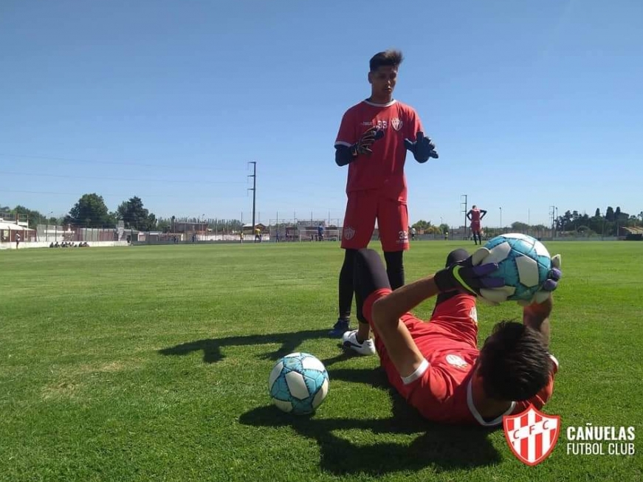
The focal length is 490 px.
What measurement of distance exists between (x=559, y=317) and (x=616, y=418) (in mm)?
2982

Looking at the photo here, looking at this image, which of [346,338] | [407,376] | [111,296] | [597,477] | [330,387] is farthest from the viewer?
[111,296]

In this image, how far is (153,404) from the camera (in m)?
2.86

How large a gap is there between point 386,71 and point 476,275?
3154 millimetres

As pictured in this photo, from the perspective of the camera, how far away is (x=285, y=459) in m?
2.18

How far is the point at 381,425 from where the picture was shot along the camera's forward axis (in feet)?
8.42

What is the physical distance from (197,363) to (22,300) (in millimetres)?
5092

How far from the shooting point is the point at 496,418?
242 centimetres

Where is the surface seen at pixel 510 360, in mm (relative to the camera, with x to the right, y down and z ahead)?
(831, 526, 2143)

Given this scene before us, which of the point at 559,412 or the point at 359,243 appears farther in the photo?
the point at 359,243

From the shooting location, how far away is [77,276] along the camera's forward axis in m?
11.6

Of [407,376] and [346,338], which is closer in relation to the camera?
[407,376]

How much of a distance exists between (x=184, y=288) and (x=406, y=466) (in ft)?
23.1

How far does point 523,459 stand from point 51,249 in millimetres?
42915

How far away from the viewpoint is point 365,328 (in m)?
4.08

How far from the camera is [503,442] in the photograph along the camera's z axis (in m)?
2.37

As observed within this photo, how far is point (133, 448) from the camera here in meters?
2.29

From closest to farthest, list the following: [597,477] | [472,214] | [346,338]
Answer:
[597,477] < [346,338] < [472,214]

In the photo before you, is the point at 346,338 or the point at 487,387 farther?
the point at 346,338

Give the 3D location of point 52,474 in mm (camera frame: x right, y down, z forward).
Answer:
(-1139, 992, 2045)

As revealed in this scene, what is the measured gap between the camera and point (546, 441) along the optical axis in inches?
89.9

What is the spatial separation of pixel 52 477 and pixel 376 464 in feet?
4.52

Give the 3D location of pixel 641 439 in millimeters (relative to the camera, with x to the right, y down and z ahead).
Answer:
(1545, 960, 2359)
